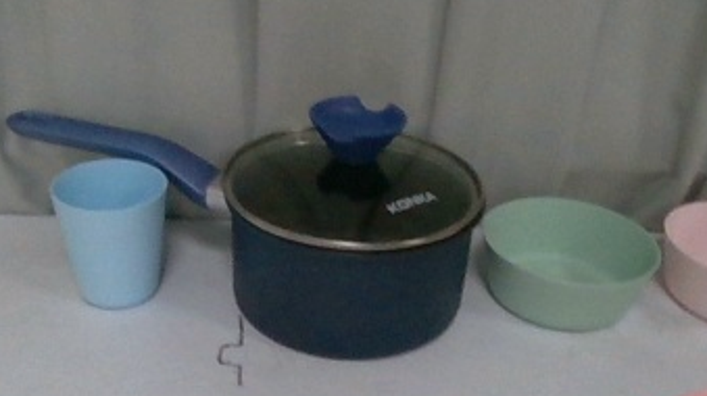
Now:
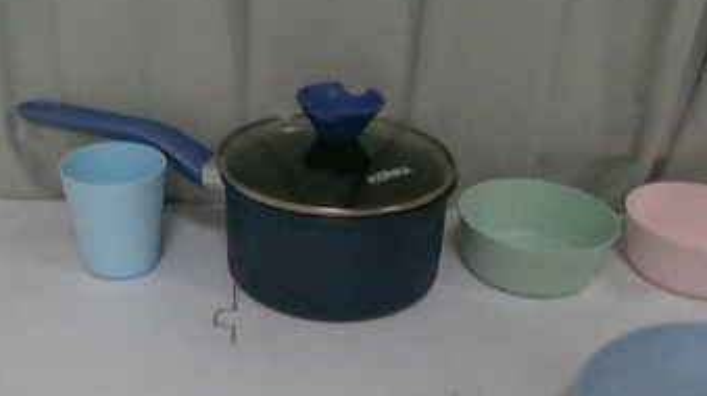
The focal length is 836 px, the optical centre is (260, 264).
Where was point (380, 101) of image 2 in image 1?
[400, 119]
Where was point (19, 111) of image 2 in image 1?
[9, 123]
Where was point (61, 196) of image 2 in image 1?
[54, 217]
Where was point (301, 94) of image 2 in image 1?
[315, 111]
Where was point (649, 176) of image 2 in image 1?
[689, 193]
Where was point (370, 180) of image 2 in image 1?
[390, 208]
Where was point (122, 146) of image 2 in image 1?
[119, 165]
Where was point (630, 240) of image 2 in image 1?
[669, 267]
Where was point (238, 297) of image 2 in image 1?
[245, 329]
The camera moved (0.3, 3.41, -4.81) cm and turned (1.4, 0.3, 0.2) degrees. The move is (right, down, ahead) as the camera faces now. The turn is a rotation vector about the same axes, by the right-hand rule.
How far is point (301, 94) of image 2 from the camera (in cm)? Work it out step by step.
Same point in image 1: (315, 111)
Lens distortion: small
Corrected for the turn = (315, 111) rotated by (-1.4, -0.3, -0.2) degrees = (310, 132)
Parallax in y = 132 - 94 = 38 px
Pixels from centre = 132 - 264 = -132 px
Depth = (focal length * move down - pixels from centre * move ahead) / parallax = (836 * 3.41 - (-132) * (-4.81)) / 38 = (2850.76 - 634.92) / 38 = 2215.84 / 38 = 58.3 cm
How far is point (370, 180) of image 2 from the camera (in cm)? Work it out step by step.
Same point in image 1: (390, 208)
Lens distortion: small
Corrected for the turn = (390, 208) rotated by (-1.4, -0.3, -0.2) degrees = (385, 228)
Parallax in y = 228 - 180 = 48 px
Pixels from centre = 228 - 264 = -36 px
Depth = (focal length * move down - pixels from centre * move ahead) / parallax = (836 * 3.41 - (-36) * (-4.81)) / 48 = (2850.76 - 173.16) / 48 = 2677.6 / 48 = 55.8 cm
